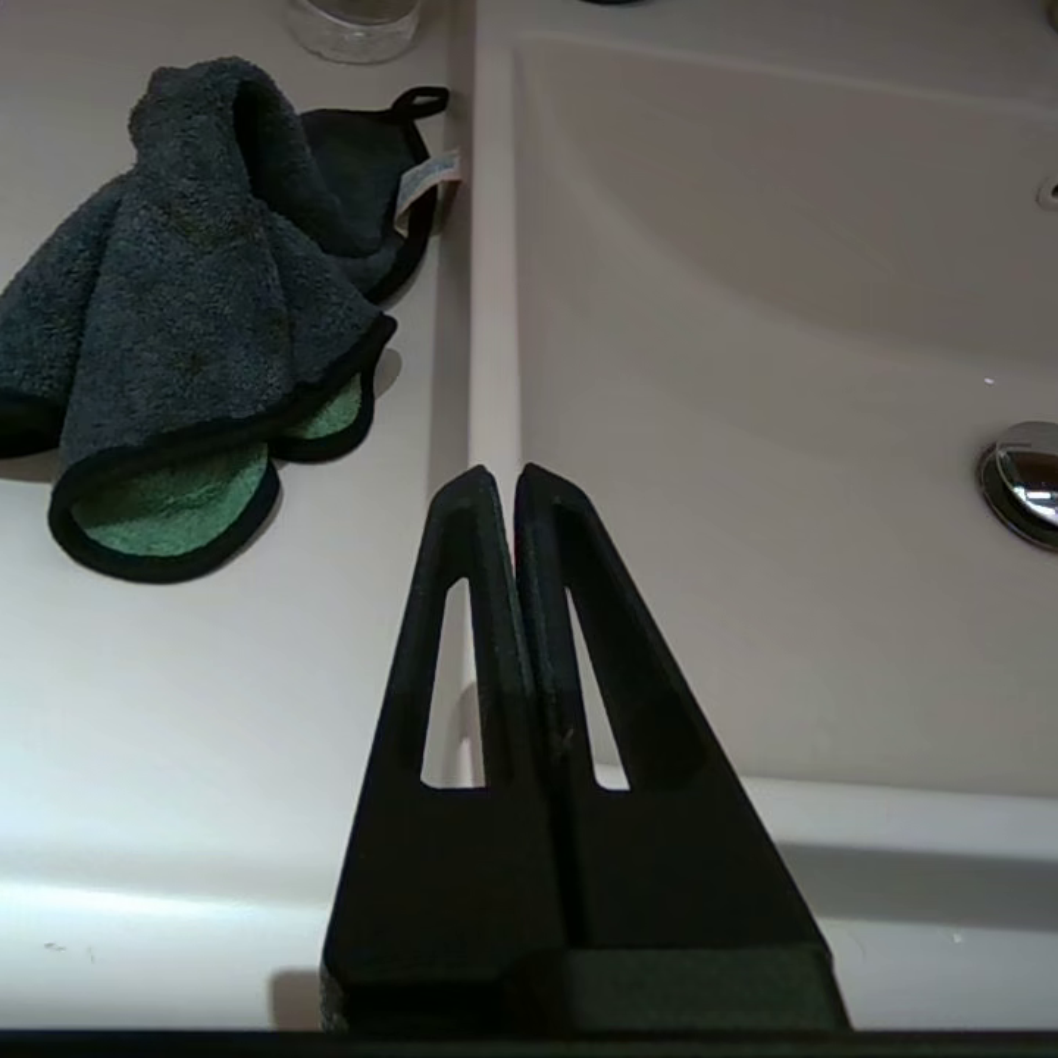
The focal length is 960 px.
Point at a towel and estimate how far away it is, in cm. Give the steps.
Position in the image: (184, 310)
Edge pixels: (87, 198), (374, 409)
Apparent size = sqrt((374 - 87)^2 + (409 - 198)^2) = 356 px
Actual size ≈ 11.9 cm
Depth = focal length * actual size / apparent size = 960 * 11.9 / 356 = 32.1 cm
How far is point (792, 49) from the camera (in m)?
0.43
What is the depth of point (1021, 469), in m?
0.43
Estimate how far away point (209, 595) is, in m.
0.32
